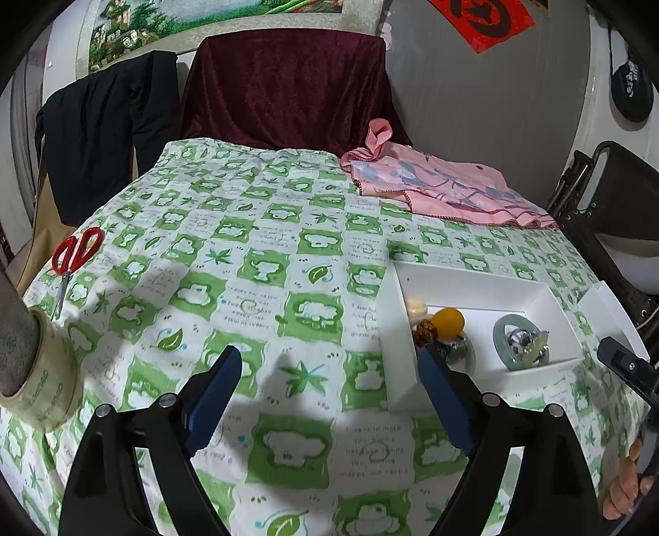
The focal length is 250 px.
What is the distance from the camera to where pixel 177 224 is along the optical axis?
25.3 centimetres

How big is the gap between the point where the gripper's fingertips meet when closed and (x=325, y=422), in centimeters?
4.8

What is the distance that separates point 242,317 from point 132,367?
3.63 inches

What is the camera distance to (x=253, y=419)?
125 mm

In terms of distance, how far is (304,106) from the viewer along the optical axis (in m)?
0.427

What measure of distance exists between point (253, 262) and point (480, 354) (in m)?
0.213

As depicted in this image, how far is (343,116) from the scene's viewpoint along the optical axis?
43.1cm

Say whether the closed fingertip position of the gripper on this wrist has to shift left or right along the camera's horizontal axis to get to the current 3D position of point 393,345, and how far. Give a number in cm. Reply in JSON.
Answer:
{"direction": "right", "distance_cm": 4.0}

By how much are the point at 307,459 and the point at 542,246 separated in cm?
51.5

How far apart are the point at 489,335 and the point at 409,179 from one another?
12.10 inches

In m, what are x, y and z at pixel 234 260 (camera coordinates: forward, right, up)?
(0.220, -0.087, 0.019)

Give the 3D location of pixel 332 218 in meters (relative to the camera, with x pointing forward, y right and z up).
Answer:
(0.291, 0.002, 0.073)

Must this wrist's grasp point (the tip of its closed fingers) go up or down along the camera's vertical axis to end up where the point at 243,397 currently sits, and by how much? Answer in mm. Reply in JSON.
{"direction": "down", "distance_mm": 35}

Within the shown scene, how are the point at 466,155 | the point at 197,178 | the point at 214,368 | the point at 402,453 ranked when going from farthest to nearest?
the point at 466,155
the point at 197,178
the point at 402,453
the point at 214,368

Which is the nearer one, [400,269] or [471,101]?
[400,269]

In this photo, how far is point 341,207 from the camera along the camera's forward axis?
1.036 feet

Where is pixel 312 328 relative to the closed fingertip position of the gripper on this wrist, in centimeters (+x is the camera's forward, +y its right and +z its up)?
(4.9, -1.3, 0.0)

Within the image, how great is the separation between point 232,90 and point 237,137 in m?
0.115

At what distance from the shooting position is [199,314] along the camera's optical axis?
17.2 centimetres

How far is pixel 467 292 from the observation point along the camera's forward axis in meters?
0.199

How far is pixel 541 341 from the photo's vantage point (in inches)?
6.44

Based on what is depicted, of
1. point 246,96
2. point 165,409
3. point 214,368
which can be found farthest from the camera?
point 246,96

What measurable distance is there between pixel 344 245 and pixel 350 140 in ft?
1.051

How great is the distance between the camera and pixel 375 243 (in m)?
0.271

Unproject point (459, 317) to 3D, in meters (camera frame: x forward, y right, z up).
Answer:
(0.178, 0.099, -0.028)

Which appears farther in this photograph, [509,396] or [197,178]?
[197,178]

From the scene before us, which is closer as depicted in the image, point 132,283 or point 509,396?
point 509,396
